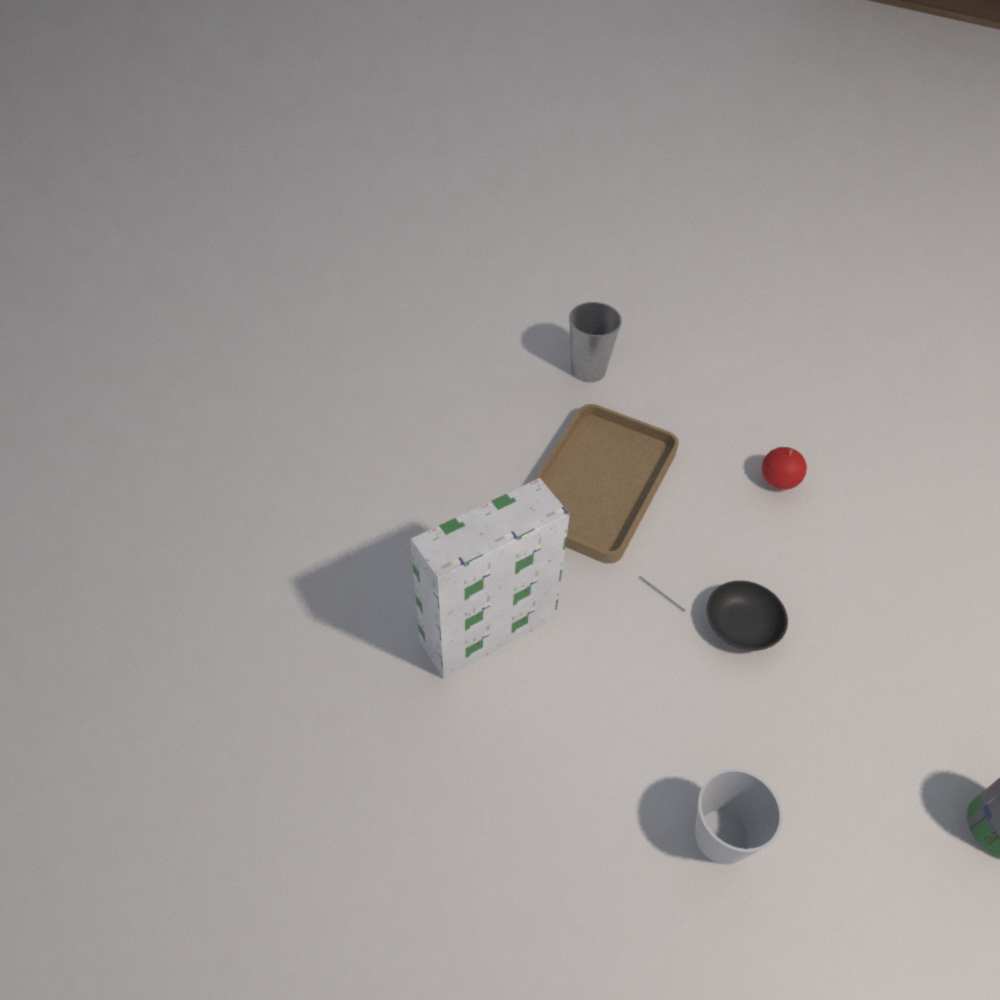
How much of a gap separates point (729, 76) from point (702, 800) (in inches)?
67.27

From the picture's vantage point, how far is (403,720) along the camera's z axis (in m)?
1.042

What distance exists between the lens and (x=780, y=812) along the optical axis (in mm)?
900

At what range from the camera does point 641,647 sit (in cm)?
110.8

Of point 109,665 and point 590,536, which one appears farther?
point 590,536

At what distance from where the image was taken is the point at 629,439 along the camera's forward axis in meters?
1.321

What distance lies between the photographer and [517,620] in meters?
1.074

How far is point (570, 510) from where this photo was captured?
1.236 metres

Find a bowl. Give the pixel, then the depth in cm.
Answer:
(747, 615), 113.6 cm

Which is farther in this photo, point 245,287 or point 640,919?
point 245,287

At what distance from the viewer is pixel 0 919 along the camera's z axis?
0.900 meters

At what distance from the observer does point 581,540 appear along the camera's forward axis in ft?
3.877

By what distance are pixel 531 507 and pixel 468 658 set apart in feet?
0.734

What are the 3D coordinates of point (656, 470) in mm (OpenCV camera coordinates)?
(225, -42, 1285)

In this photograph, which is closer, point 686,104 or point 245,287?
point 245,287

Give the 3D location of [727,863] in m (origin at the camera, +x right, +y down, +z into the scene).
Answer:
(0.240, 0.383, 0.942)

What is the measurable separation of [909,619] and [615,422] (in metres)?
0.483

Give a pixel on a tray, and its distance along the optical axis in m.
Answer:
(606, 478), 1.274 m

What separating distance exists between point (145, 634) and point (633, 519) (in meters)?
0.649
